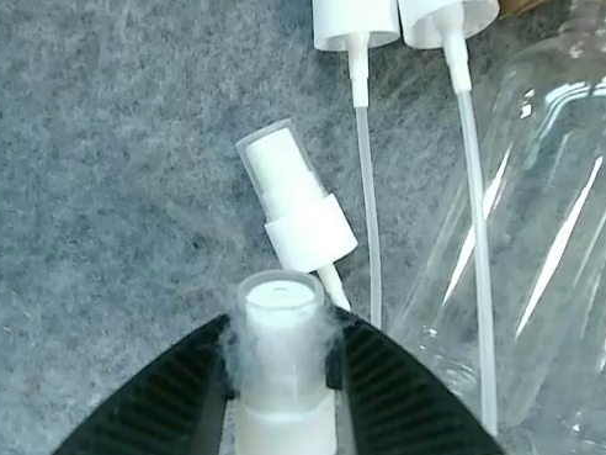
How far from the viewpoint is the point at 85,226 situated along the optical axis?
176mm

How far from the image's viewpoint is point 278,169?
0.501ft

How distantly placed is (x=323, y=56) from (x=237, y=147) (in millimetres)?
36

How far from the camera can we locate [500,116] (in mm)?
164

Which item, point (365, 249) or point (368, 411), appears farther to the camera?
point (365, 249)

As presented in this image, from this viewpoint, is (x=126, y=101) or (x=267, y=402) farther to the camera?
(x=126, y=101)

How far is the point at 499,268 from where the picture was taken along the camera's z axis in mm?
170

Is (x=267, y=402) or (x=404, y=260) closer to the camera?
(x=267, y=402)

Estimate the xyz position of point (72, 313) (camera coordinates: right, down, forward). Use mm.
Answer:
(-76, 29, 181)

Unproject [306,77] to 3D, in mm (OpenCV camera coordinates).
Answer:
(1, -44, 164)

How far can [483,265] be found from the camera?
0.559ft

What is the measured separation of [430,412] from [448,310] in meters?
0.082

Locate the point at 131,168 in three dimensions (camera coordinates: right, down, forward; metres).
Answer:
(-0.053, -0.018, 0.172)

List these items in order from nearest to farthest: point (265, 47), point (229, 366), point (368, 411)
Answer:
point (368, 411)
point (229, 366)
point (265, 47)

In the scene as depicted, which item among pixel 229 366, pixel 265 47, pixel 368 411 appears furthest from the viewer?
pixel 265 47

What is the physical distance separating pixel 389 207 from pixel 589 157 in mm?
57

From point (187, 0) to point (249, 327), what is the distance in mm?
99

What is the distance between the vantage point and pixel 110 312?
0.591 feet

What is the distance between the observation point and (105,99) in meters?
0.168

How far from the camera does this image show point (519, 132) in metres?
0.164

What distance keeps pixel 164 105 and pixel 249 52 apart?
3.0cm

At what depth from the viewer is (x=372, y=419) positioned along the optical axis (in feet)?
0.309

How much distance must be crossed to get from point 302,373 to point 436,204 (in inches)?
2.88
